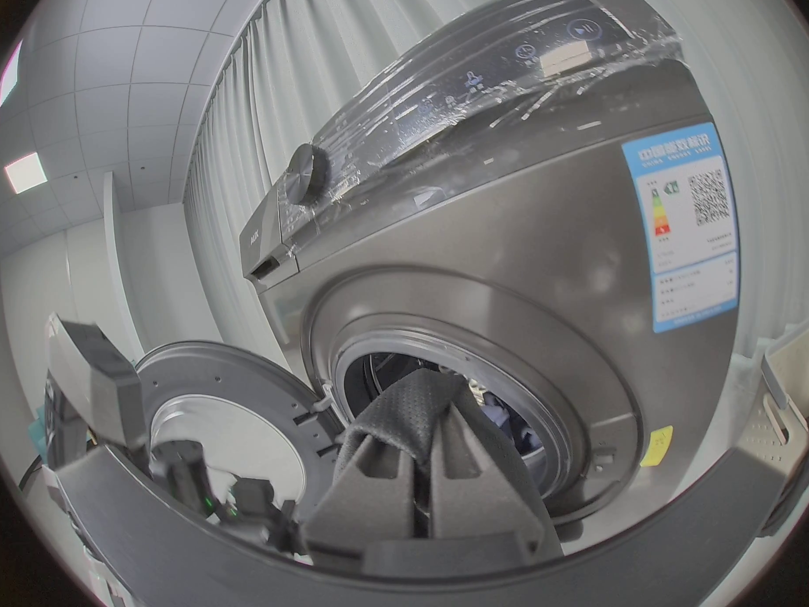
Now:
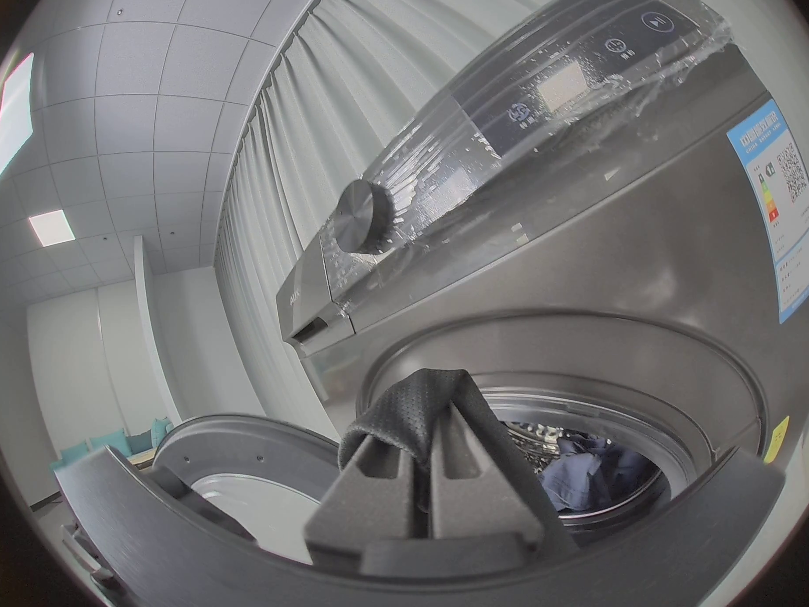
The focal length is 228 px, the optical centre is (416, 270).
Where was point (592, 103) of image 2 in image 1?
[478, 106]
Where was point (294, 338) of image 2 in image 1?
[252, 274]
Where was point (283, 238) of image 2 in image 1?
[254, 176]
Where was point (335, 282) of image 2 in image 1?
[285, 227]
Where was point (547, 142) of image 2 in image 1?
[438, 135]
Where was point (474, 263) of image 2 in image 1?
[381, 223]
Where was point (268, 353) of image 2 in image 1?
[233, 293]
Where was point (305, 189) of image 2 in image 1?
[280, 129]
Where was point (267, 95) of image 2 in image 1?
[255, 28]
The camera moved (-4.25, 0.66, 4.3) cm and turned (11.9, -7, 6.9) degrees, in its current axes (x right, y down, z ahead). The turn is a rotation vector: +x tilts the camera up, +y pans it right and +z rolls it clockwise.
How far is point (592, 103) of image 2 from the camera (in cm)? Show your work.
Same point in image 1: (478, 106)
Lens distortion: too large to triangulate
Depth by eye ~ 7.4 cm
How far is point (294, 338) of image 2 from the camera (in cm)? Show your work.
Same point in image 1: (252, 274)
Lens distortion: too large to triangulate
Depth by eye ~ 31.9 cm
